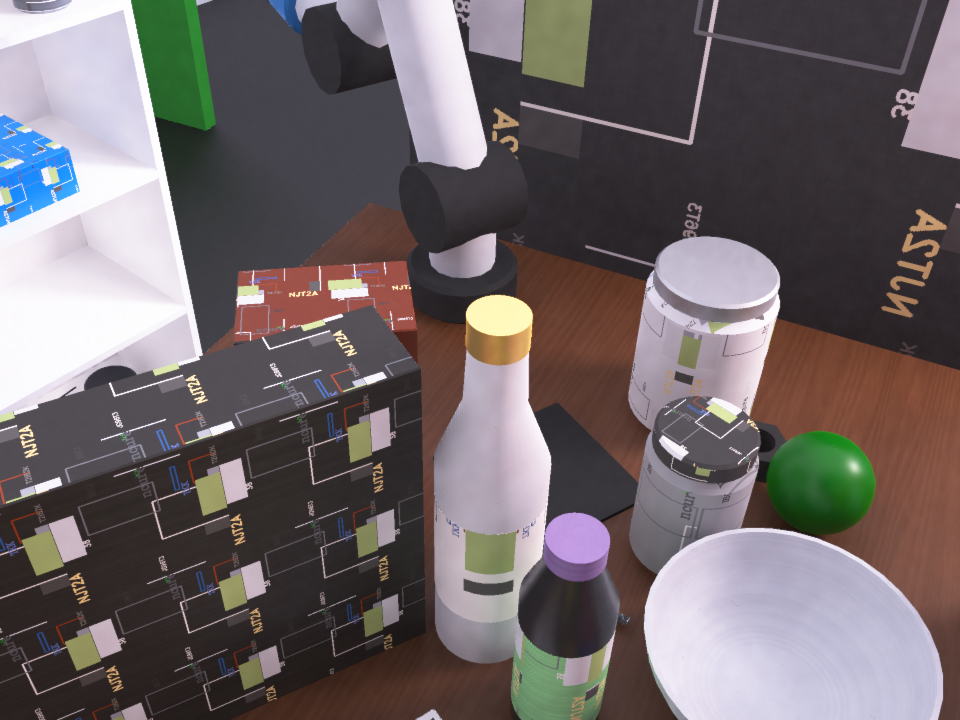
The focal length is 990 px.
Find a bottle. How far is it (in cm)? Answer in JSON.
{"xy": [565, 624], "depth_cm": 46.4}
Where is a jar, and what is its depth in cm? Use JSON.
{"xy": [704, 325], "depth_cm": 64.2}
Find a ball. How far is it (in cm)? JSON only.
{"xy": [821, 483], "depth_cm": 61.1}
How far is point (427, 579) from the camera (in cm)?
61.7
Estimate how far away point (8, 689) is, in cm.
44.4
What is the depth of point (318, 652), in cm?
54.5
